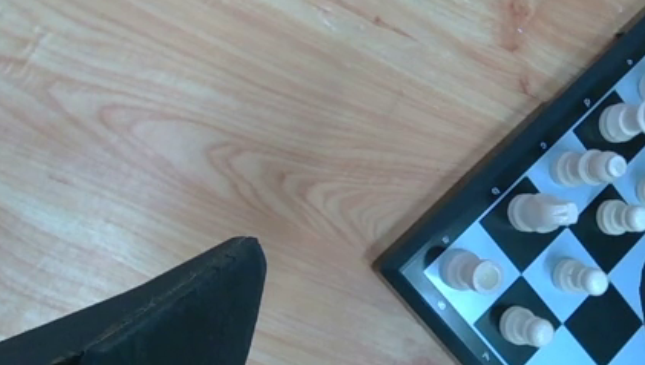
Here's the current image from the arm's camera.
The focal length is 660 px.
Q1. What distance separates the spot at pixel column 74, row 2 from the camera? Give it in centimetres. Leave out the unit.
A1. 27.5

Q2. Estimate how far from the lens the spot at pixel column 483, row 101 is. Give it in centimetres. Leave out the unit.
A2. 30.1

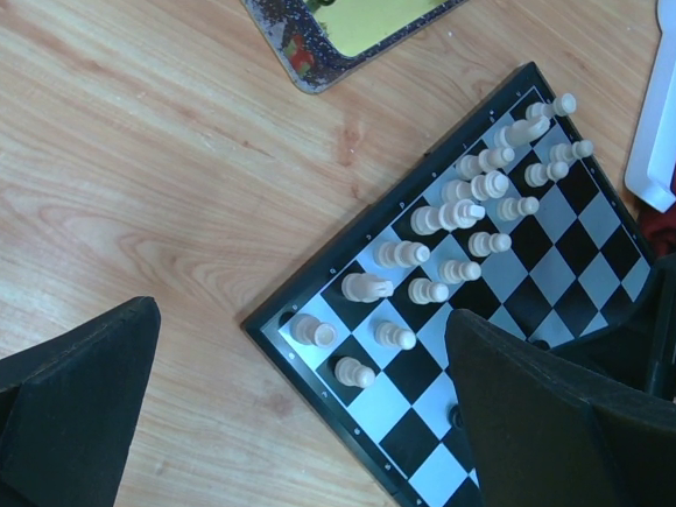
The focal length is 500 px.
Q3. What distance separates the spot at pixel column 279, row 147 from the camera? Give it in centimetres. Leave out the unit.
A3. 30.6

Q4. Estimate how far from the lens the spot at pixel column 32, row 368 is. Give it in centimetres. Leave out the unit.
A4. 8.6

